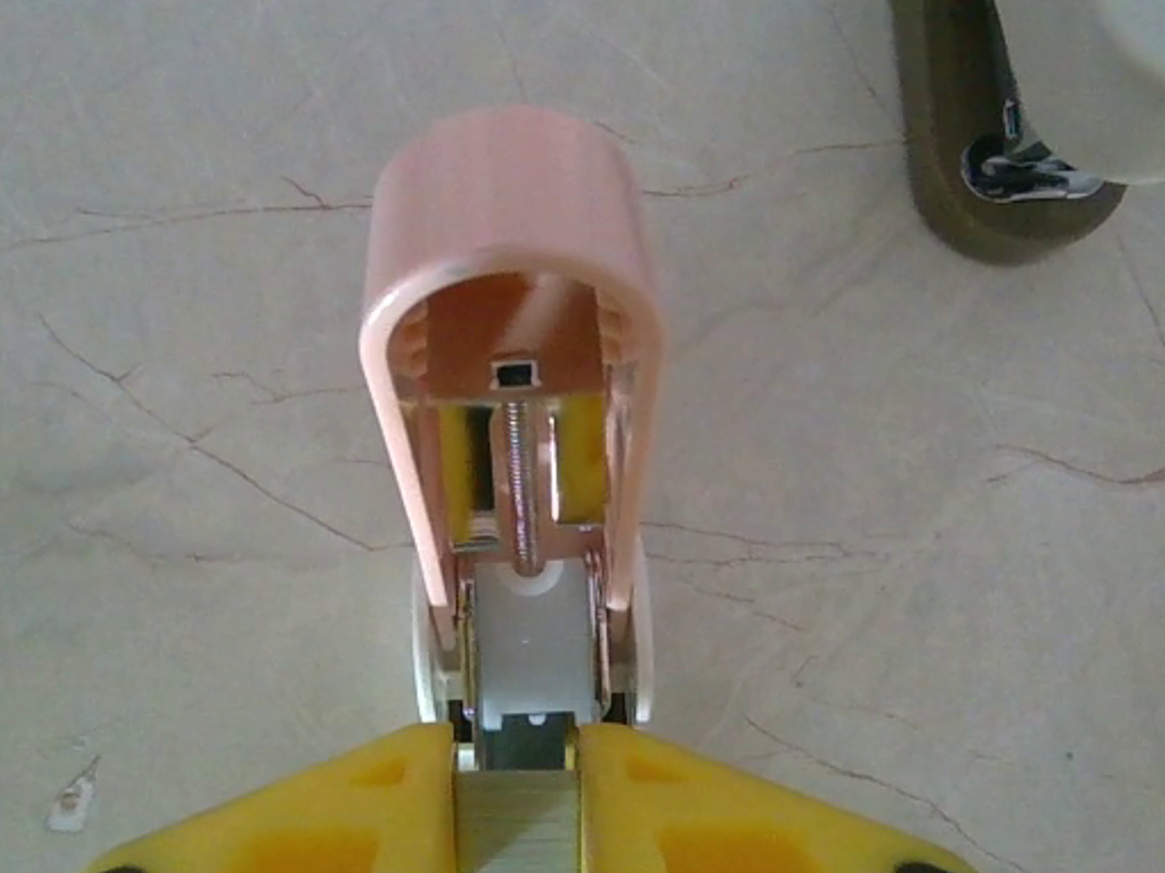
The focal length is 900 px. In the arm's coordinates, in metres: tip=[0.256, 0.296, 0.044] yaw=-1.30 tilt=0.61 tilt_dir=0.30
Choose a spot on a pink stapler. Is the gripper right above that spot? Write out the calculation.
Pink stapler: pixel (511, 254)
Spot straight below the gripper: (515, 767)
Gap right in the picture ≈ 0.001 m
Gap up in the picture ≈ 0.042 m
Picture right, in the arm's axes = (cos(yaw), sin(yaw)) = (cos(-1.30), sin(-1.30)) = (0.267, -0.964)
Picture up, in the arm's axes = (-sin(yaw), cos(yaw)) = (0.964, 0.267)
Move = gap right × picture right + gap up × picture up = 0.001 × (0.267, -0.964) + 0.042 × (0.964, 0.267) = (0.041, 0.010) m
Goal = tip + move = (0.256, 0.296) + (0.041, 0.010) = (0.297, 0.306) m
Distance to move = √(0.041² + 0.010²) = 0.042 m
Lined up (within 0.02 m)? 0.042 ≥ 0.02, so no
